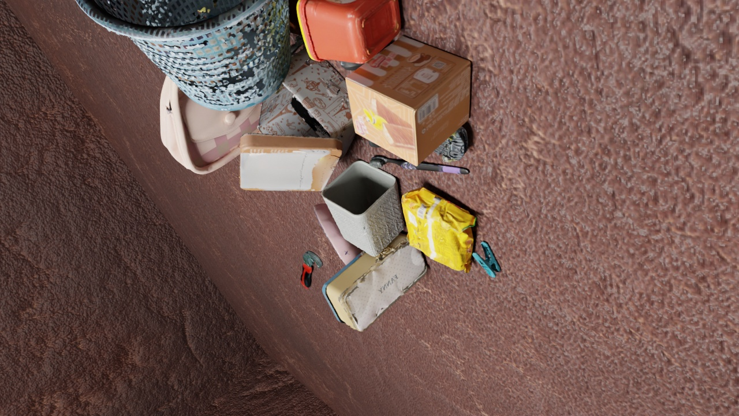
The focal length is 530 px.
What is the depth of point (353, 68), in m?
0.63
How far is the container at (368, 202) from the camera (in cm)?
83.0
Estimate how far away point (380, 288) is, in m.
0.83
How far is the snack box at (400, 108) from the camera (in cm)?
56.6
